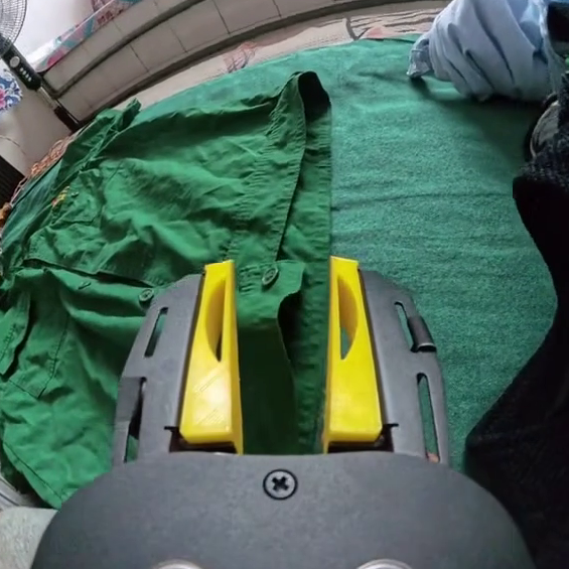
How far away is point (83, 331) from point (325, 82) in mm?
568

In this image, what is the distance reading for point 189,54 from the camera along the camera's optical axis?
1174 mm

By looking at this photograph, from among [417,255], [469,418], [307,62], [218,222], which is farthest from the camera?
[307,62]

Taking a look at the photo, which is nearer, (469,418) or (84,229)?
(469,418)

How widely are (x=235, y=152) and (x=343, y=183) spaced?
0.18 meters

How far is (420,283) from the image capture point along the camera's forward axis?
0.24m

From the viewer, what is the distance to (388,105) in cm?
35.3

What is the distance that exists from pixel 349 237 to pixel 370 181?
3.14 inches

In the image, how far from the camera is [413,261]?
251 millimetres

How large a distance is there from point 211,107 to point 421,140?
0.37 m

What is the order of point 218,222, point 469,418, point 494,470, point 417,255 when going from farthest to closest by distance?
point 218,222 > point 417,255 > point 469,418 > point 494,470

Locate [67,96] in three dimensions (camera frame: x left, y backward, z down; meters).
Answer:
(1.448, -1.288, -1.218)

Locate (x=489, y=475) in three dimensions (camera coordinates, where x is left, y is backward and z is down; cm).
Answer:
(-14.4, -14.2, 13.8)

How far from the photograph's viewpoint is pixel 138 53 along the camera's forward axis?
1123mm

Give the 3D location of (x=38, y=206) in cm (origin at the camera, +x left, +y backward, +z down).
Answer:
(88.8, -77.0, -26.6)

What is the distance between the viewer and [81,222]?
51.6 cm

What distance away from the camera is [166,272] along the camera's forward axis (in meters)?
0.34

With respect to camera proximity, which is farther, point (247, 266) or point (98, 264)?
point (98, 264)

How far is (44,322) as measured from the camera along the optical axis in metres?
0.42

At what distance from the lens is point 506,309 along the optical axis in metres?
0.20

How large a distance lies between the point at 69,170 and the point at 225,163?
25.19 inches

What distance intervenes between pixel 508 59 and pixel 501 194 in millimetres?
200

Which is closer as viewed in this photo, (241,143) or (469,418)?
(469,418)
